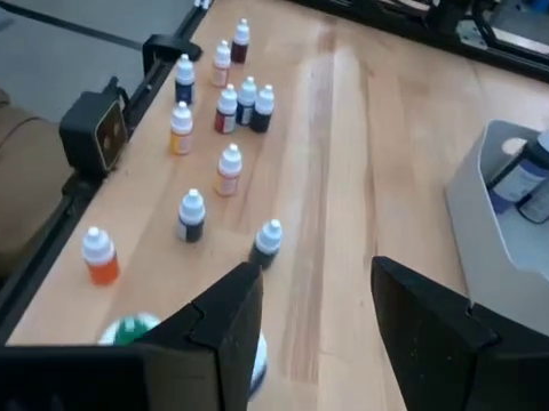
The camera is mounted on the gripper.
**Question:** If I'm looking through this camera, how far away is the point at [291, 62]? A rough figure will do.
**Answer:** The depth is 0.48 metres.

**Question:** Find the depth of the point at [440, 295]. A rough figure will do.
**Answer:** About 0.08 metres from the camera.

**Question:** what depth is the point at [170, 234] at
A rough figure will do.
**Answer:** 0.28 metres from the camera.

**Question:** Order the point at [240, 346] and the point at [201, 152] by distance to the camera: which is closest?
**Answer:** The point at [240, 346], it seems.

**Question:** The point at [96, 359] — depth? A rough figure will do.
**Answer:** Somewhere near 0.03 metres.

**Question:** Check: the point at [113, 51] nearer than 1 metre to camera?
**Answer:** no

